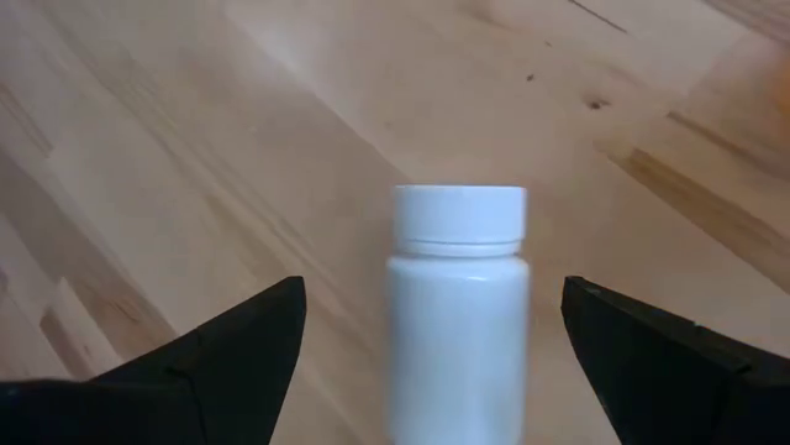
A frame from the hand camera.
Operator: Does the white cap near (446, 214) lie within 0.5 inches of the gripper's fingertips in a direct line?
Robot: no
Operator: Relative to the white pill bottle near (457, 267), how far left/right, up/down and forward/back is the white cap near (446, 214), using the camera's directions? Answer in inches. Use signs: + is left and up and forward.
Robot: [0.1, 0.5, 0.0]
